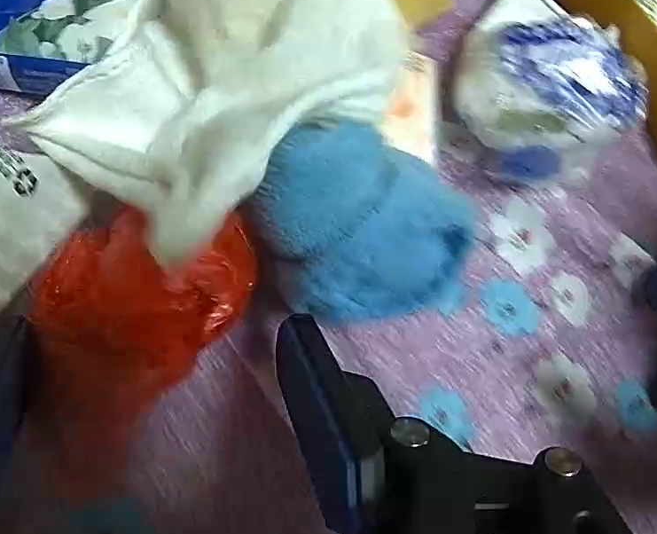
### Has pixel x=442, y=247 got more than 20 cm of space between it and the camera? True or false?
false

